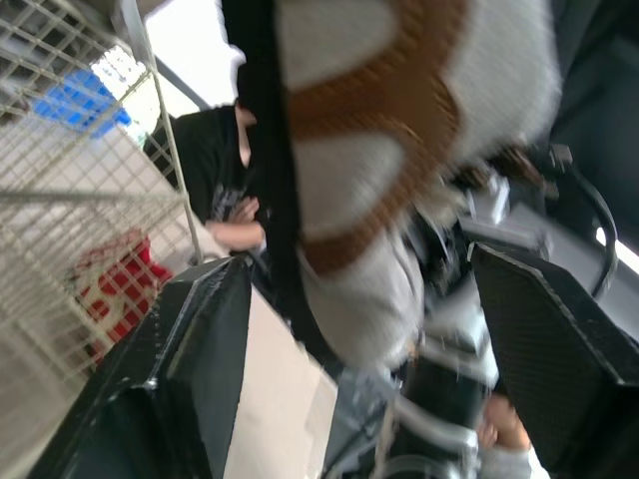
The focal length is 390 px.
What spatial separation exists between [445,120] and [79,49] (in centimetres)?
20.8

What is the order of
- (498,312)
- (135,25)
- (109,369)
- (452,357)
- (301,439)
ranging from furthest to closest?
(301,439)
(452,357)
(135,25)
(498,312)
(109,369)

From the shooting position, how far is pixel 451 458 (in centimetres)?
25.5

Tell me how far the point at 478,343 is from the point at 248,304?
19.1cm

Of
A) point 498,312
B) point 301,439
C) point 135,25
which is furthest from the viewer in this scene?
point 301,439

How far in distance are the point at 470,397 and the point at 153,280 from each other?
0.25m

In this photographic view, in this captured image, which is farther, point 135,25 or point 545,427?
point 135,25

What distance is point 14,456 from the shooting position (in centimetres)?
20.3

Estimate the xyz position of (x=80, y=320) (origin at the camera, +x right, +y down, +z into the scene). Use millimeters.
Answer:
(-180, 62, 287)

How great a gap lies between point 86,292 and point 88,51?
7.05 inches

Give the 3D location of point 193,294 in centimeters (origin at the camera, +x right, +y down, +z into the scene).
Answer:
(-2.4, 1.1, 7.2)

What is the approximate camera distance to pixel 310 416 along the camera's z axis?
1.693 feet

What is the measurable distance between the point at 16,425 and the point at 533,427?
262 millimetres

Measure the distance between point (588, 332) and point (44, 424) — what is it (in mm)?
281

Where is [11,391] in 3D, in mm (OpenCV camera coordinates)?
(-180, 89, 223)

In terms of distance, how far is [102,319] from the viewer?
290mm

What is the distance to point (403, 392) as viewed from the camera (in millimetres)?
274

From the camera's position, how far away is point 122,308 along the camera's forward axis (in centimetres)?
30.0

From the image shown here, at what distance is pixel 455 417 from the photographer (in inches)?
9.98

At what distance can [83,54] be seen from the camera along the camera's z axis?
20.2 cm

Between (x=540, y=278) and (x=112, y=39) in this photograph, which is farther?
(x=112, y=39)

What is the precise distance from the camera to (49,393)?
242 mm
